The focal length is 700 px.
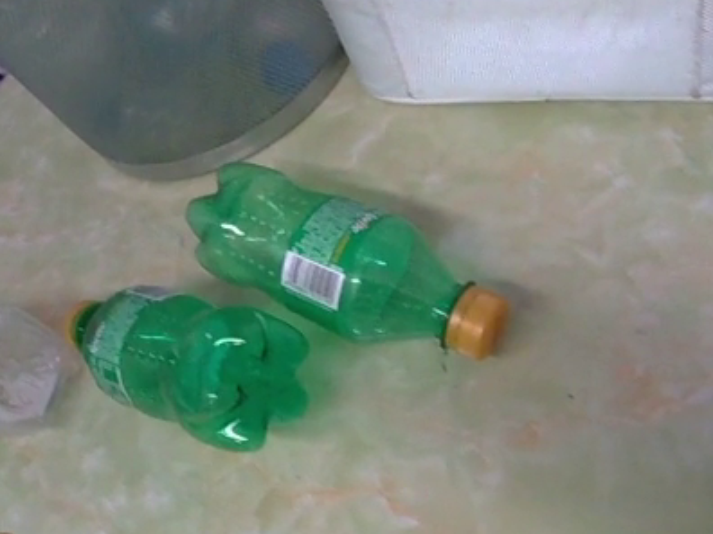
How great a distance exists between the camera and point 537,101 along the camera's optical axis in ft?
1.274

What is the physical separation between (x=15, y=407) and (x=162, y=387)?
11.4 cm

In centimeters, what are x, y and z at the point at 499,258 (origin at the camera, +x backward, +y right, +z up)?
(-34.2, 7.0, 0.4)

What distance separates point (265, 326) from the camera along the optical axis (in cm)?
30.0

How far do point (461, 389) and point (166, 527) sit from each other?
153 millimetres

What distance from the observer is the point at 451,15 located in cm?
35.2

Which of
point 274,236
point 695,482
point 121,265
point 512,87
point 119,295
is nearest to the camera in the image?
point 695,482

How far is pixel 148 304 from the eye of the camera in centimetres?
32.5

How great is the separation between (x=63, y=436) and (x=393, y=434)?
7.44 inches

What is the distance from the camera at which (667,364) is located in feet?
0.938

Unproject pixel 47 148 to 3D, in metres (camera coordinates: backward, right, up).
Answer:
(-0.539, -0.237, 0.091)

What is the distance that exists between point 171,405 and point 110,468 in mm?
91

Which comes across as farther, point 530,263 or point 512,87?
point 512,87

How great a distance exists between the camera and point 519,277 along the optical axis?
33.2cm

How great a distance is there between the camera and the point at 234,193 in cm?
34.0

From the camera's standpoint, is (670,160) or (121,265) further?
(121,265)

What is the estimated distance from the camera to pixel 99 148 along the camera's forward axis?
18.10 inches

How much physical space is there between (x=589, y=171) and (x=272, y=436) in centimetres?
20.4

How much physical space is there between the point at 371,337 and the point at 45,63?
0.785 ft

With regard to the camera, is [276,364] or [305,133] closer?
[276,364]

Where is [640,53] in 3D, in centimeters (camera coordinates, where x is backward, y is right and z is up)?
(-33.3, 13.5, 10.2)

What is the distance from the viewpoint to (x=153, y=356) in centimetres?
30.5

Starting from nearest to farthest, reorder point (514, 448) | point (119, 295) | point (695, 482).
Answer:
point (695, 482) → point (514, 448) → point (119, 295)
